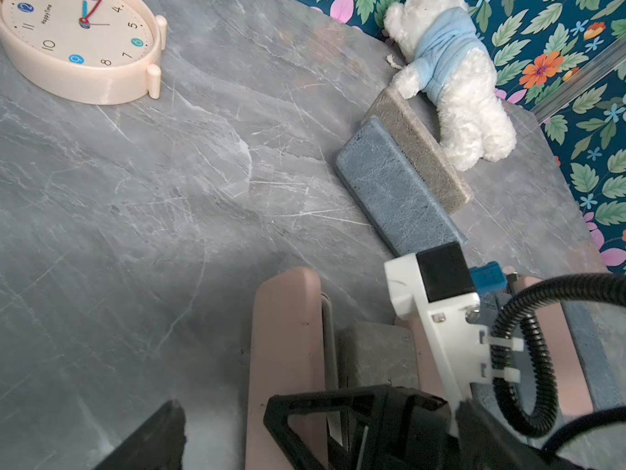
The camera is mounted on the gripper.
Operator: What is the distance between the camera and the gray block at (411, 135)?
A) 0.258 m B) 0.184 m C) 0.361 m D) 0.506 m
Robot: C)
